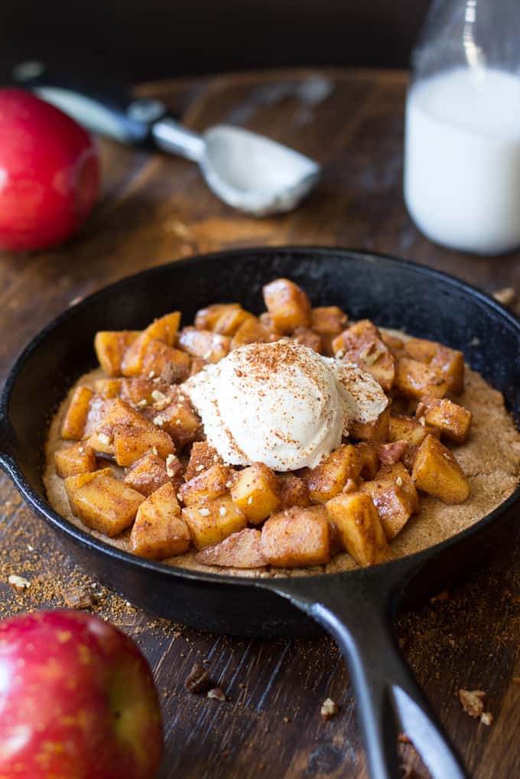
In reality, the cooked apple chunk at (160, 527) is 1.9 cm wide.
To fit around the scoop handle at (93, 104), the fingers should spread 2.8 cm.
Looking at the cooked apple chunk at (160, 527) and the scoop handle at (93, 104), the one further back is the scoop handle.
The overall length of the scoop of ice cream at (281, 404) works out to 7.1 cm.
